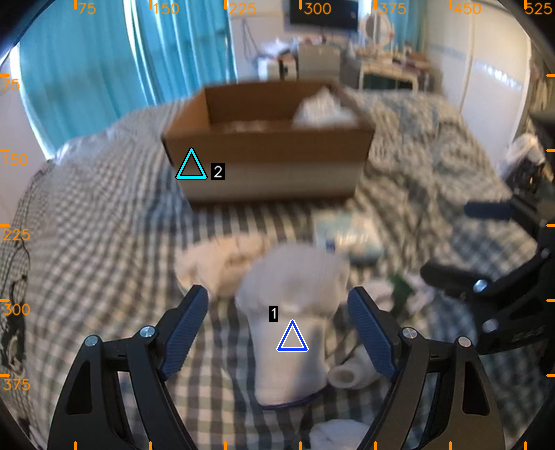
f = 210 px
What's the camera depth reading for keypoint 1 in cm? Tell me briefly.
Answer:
12.2 centimetres.
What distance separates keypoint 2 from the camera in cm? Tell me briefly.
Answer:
The depth is 19.9 centimetres.
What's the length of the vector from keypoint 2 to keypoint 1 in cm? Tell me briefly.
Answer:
Best guess: 18.4 centimetres.
